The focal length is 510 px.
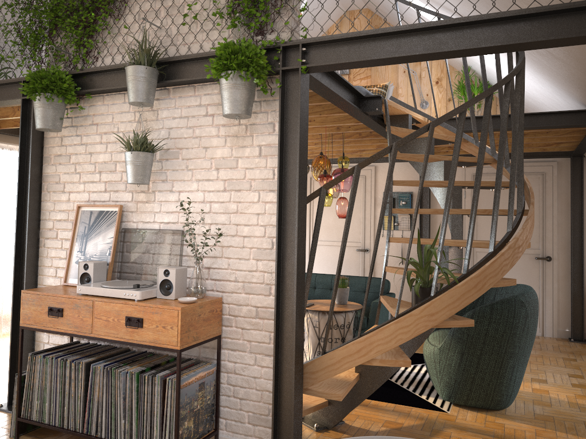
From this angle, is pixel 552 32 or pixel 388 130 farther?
pixel 388 130

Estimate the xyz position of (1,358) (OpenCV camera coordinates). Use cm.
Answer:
(-293, 162, 510)

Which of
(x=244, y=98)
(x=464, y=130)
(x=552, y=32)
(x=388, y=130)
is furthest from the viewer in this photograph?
(x=464, y=130)

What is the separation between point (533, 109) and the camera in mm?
6152

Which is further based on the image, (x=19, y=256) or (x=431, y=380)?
(x=431, y=380)

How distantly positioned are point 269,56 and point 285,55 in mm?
113

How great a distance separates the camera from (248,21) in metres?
3.15

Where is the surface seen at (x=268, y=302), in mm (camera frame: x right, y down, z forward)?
(-151, 634, 3082)

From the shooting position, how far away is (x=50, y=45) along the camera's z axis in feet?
12.1

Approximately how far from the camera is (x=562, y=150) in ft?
20.4

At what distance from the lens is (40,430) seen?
3419 millimetres

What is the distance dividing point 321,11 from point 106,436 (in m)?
6.41

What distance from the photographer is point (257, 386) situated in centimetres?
308

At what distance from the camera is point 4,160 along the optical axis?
5.75m

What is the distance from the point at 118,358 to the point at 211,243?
94cm

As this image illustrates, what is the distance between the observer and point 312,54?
2998 mm

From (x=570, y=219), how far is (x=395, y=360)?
189 inches

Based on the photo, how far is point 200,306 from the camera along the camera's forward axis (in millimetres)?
2962

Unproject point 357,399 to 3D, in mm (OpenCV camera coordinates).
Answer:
(436, 1370, 3436)

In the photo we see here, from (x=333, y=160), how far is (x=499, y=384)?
4582 millimetres

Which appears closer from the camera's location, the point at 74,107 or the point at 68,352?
the point at 68,352

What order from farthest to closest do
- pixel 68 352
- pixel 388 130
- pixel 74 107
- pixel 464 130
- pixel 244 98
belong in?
pixel 464 130
pixel 388 130
pixel 74 107
pixel 68 352
pixel 244 98

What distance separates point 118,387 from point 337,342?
2373mm
